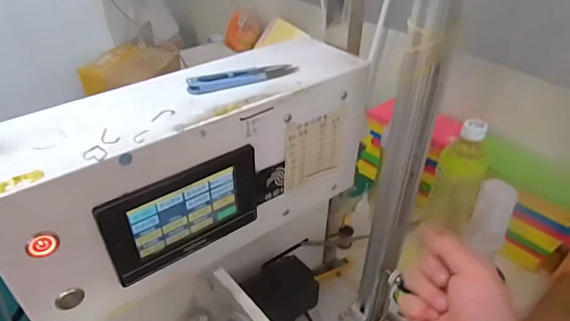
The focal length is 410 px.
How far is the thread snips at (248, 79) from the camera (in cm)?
35.7
